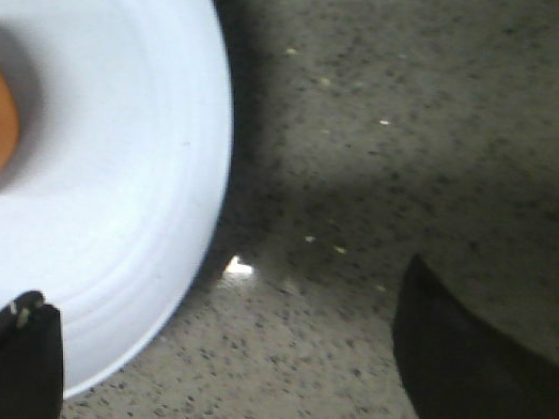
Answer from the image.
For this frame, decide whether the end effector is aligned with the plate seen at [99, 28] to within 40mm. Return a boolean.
false
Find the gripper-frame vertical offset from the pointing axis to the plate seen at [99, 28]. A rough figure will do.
53mm up
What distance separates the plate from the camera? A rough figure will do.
approx. 221mm
